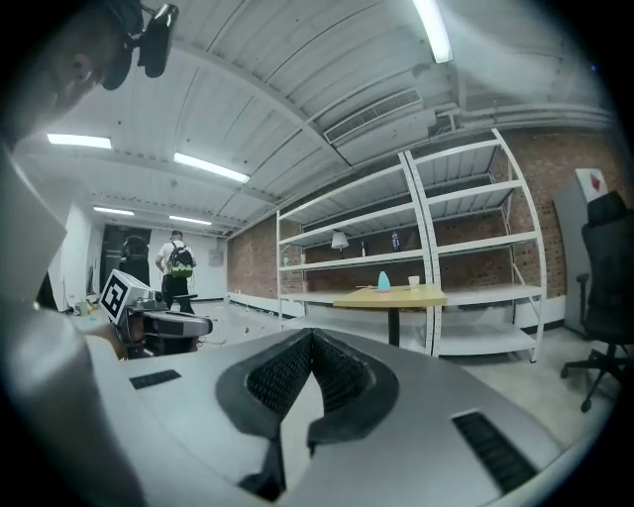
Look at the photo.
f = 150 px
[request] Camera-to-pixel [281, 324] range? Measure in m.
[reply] 2.13 m
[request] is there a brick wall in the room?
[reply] yes, there is
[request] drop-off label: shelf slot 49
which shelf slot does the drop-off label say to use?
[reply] it says to use shelf slot 49.
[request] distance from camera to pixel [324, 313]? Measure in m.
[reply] 2.41 m
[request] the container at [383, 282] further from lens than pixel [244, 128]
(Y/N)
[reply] N
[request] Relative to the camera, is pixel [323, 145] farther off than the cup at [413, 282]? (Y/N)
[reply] Y
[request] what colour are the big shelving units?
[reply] the shelving units are white.
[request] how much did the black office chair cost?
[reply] can't tell from the photo
